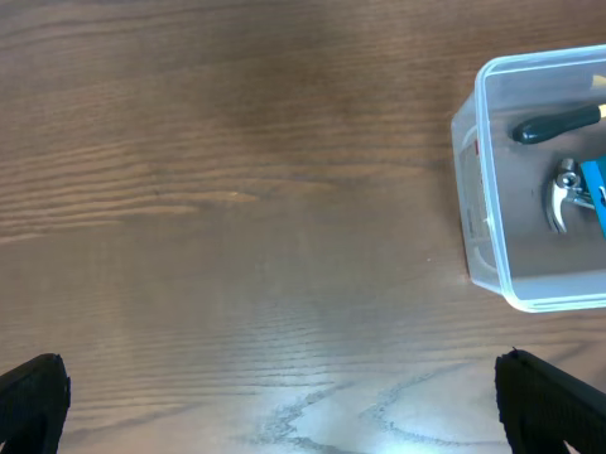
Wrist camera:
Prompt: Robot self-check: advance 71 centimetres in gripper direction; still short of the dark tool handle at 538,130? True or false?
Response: False.

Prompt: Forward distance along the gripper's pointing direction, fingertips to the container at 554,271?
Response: 25.6 centimetres.

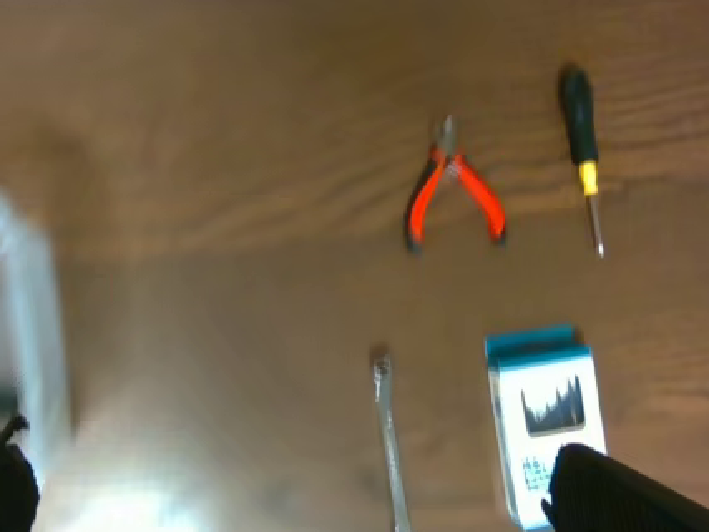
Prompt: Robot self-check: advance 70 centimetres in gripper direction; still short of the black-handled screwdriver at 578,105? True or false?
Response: False.

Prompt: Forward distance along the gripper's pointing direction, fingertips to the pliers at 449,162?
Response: 35.6 centimetres.

